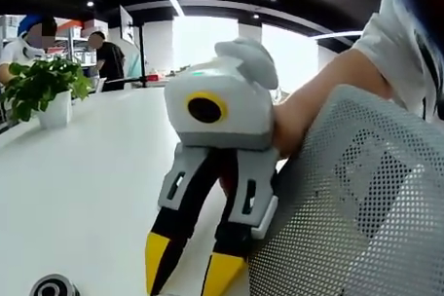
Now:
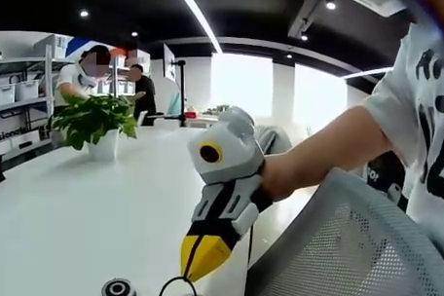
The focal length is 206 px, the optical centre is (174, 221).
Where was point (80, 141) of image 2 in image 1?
[27, 111]
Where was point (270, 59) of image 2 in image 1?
[235, 20]
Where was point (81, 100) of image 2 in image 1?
[25, 68]
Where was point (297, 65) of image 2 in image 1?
[264, 25]
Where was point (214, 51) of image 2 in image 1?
[176, 14]
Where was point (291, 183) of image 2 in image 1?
moved
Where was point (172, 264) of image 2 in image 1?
[132, 240]
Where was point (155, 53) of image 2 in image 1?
[113, 21]
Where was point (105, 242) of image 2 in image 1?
[43, 221]
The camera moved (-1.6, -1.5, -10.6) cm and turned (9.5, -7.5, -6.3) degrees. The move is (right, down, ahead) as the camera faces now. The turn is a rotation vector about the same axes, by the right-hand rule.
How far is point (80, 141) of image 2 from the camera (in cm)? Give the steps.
Match in image 1: (27, 111)
Lens distortion: too large to triangulate
Depth ≈ 73.6 cm
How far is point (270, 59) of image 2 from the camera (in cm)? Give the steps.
Match in image 1: (235, 20)
Lens distortion: too large to triangulate
Depth ≈ 365.9 cm
